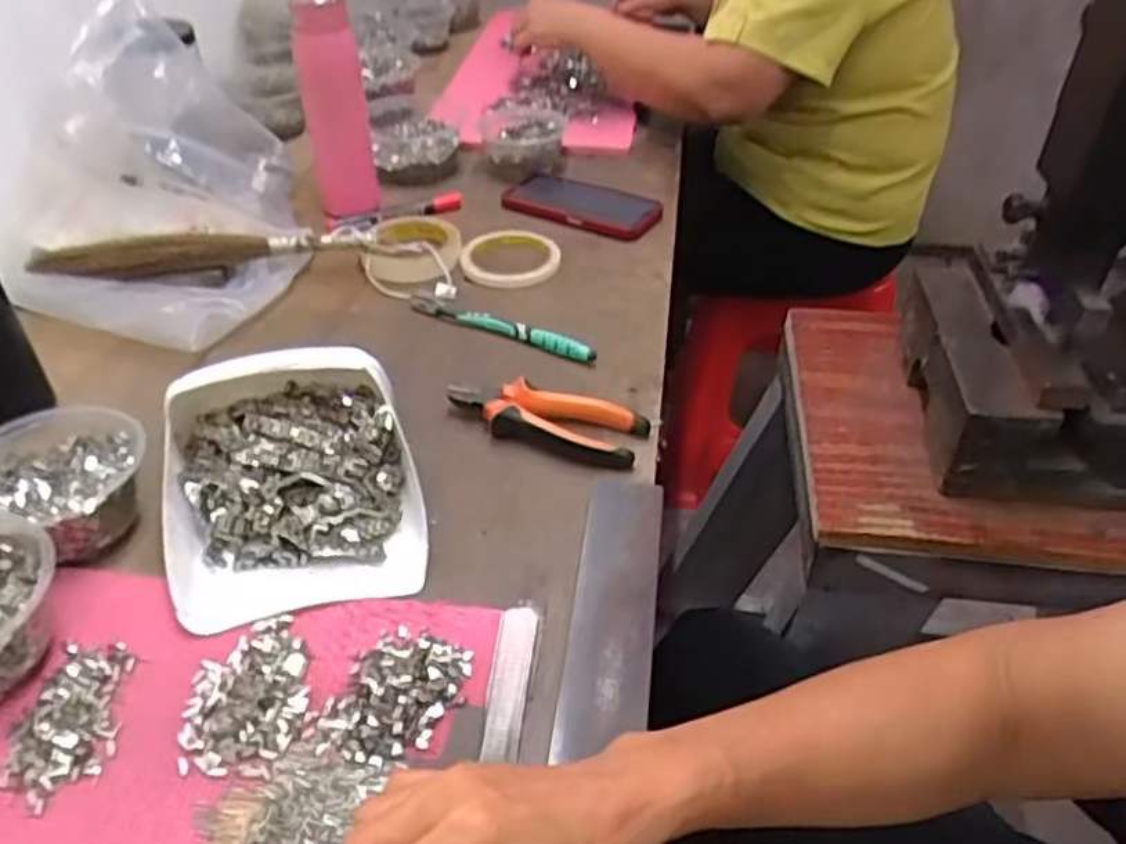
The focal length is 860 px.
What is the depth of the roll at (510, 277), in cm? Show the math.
Edge pixels: (458, 259), (561, 259)
True span across the line of sight: about 10.2 cm
Apparent span = 561 - 458 = 103 px
Distance from the camera = focal length * true span / apparent span = 860 * 10.2 / 103 = 85.2 cm
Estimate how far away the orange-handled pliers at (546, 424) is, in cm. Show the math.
Edge pixels: (447, 398), (633, 452)
True span across the line of sight: about 14.4 cm
Apparent span = sqrt((633 - 447)^2 + (452 - 398)^2) = 194 px
Distance from the camera = focal length * true span / apparent span = 860 * 14.4 / 194 = 63.8 cm
